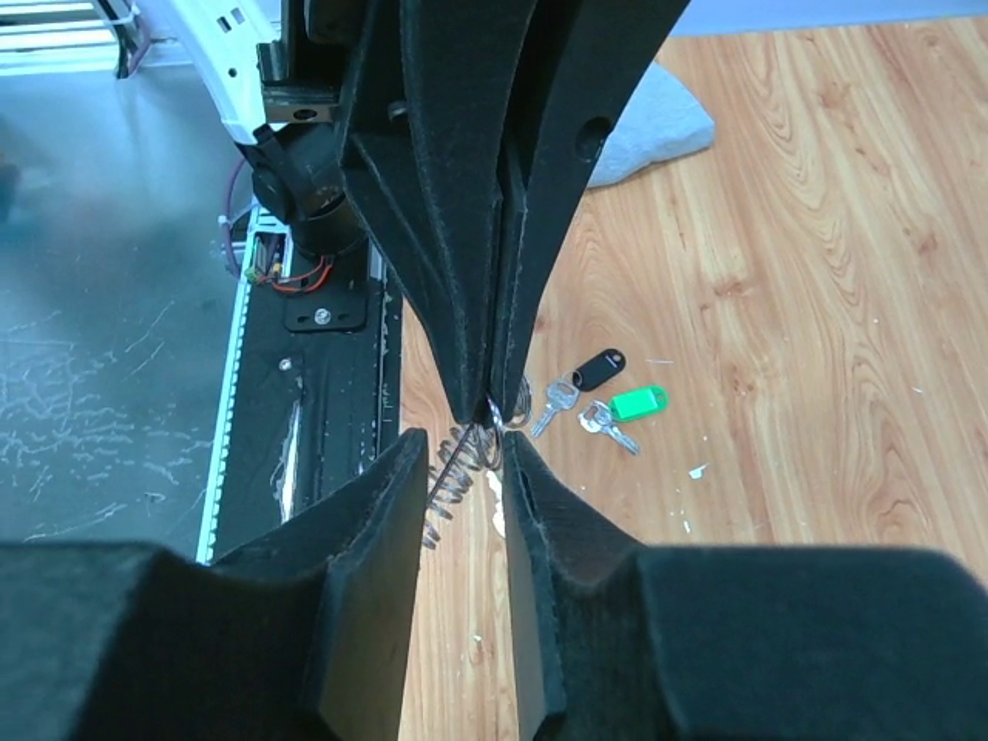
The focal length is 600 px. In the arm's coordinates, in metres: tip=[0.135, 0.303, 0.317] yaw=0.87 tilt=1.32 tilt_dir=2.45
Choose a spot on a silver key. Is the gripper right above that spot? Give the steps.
Silver key: pixel (554, 405)
Where the gripper would land: (486, 583)
Offset right in the image ≈ 0.052 m
Offset up in the image ≈ 0.133 m
Image right, in the arm's axes = (cos(yaw), sin(yaw)) = (cos(0.87), sin(0.87)) = (0.645, 0.764)
Image up, in the arm's axes = (-sin(yaw), cos(yaw)) = (-0.764, 0.645)
Move = offset right × image right + offset up × image up = 0.052 × (0.645, 0.764) + 0.133 × (-0.764, 0.645) = (-0.068, 0.126) m
Target = tip + move = (0.135, 0.303) + (-0.068, 0.126) = (0.067, 0.429) m
Distance to move = √((-0.068)² + 0.126²) = 0.143 m
Lined up (within 0.02 m)? 0.143 ≥ 0.02, so no
